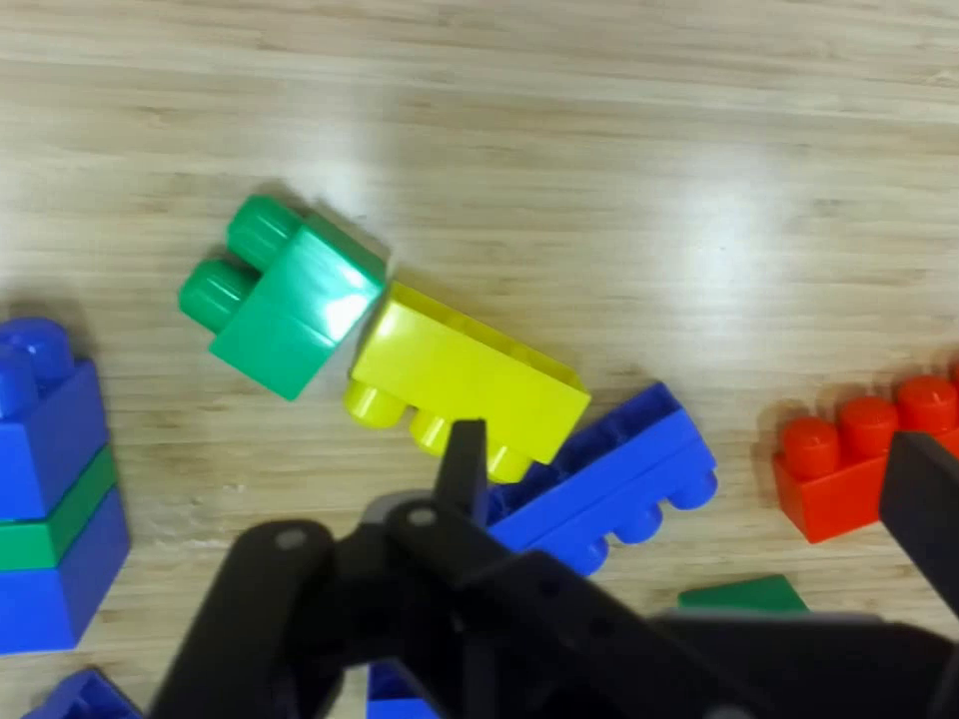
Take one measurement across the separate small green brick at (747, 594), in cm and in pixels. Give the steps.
Actual span ~ 6.3 cm
Opposite edges: (680, 594), (796, 594)
Apparent span = 796 - 680 = 116 px
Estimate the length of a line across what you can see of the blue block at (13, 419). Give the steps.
Actual span ~ 7.5 cm
Opposite edges: (13, 320), (13, 519)
Apparent span = 519 - 320 = 199 px
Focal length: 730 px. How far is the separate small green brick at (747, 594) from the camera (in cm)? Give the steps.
Distance = focal length * actual span / apparent span = 730 * 6.3 / 116 = 39.6 cm
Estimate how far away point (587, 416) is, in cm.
35.9
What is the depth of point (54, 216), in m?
0.28
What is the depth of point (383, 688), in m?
0.37
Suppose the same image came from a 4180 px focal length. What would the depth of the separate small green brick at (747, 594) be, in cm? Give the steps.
Distance = focal length * actual span / apparent span = 4180 * 6.3 / 116 = 227.0 cm
